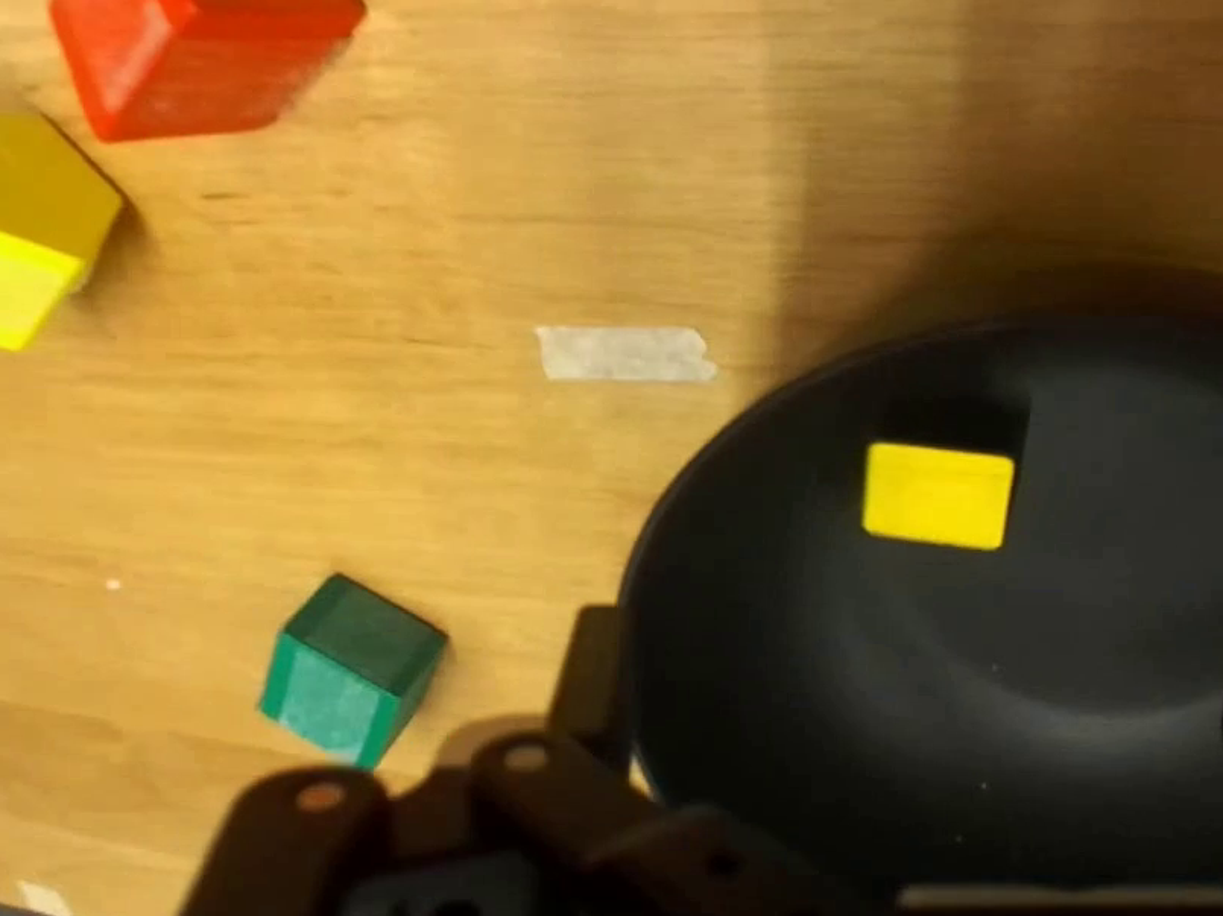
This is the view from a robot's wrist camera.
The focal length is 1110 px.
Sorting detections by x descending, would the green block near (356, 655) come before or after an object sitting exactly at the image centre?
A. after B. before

A

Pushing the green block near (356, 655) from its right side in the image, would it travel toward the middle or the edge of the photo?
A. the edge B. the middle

A

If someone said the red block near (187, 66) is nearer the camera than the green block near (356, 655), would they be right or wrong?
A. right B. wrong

A

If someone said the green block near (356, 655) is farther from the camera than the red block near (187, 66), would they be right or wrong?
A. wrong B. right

B

